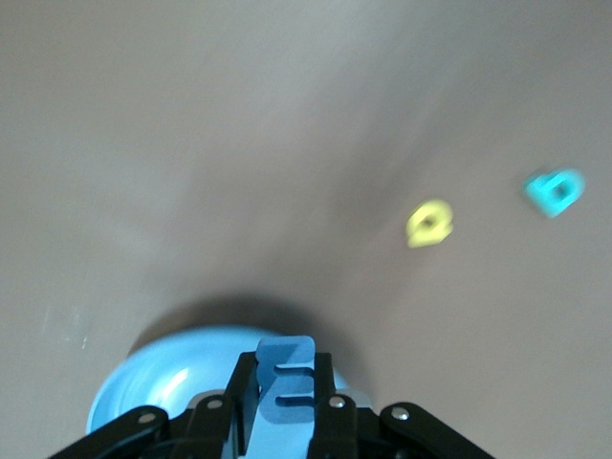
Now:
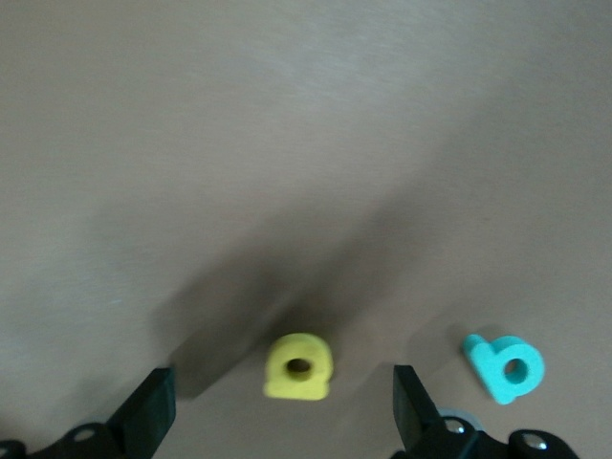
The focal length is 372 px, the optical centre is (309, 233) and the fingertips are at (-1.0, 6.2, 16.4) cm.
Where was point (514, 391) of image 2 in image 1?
[563, 204]
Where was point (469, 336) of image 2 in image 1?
[527, 178]
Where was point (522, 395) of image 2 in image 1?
[569, 205]
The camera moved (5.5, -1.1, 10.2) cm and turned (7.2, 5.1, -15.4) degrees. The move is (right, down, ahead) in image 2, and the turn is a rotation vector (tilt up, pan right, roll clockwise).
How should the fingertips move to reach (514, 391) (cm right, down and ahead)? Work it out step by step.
Same point in image 1: (563, 204)
Lens distortion: small
With the camera's turn undone = (563, 204) rotated by (-7.2, -5.1, 15.4) degrees = (512, 312)
Parallax in y = 312 - 391 = -79 px
Pixels from centre = 312 - 233 = 79 px
Depth = (focal length * move down - pixels from centre * move ahead) / parallax = (372 * (-1.1) - 79 * 10.2) / (-79) = (-409.2 - 805.8) / (-79) = -1215 / (-79) = 15.4 cm
Right of the camera = (x - centre x) * depth / focal length = (514 - 309) * 15.4 / 372 = 8.5 cm
Down from the camera = (y - centre y) * depth / focal length = (391 - 233) * 15.4 / 372 = 6.5 cm
From the fingertips = (right, down, depth) - fingertips = (8.5, 6.5, 15.4) - (-1.0, 6.2, 16.4) = (9.5, 0.3, -1.0) cm
Between the fingers? no
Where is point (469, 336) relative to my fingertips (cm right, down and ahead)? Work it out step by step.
Same point in image 1: (527, 178)
Lens distortion: small
With the camera's turn undone = (527, 178) rotated by (-7.2, -5.1, 15.4) degrees = (485, 279)
Parallax in y = 279 - 336 = -57 px
Pixels from centre = 279 - 233 = 46 px
Depth = (focal length * move down - pixels from centre * move ahead) / parallax = (372 * (-1.1) - 46 * 10.2) / (-57) = (-409.2 - 469.2) / (-57) = -878.4 / (-57) = 15.4 cm
Right of the camera = (x - centre x) * depth / focal length = (469 - 309) * 15.4 / 372 = 6.6 cm
Down from the camera = (y - centre y) * depth / focal length = (336 - 233) * 15.4 / 372 = 4.3 cm
From the fingertips = (right, down, depth) - fingertips = (6.6, 4.3, 15.4) - (-1.0, 6.2, 16.4) = (7.6, -1.9, -1.0) cm
Between the fingers? no
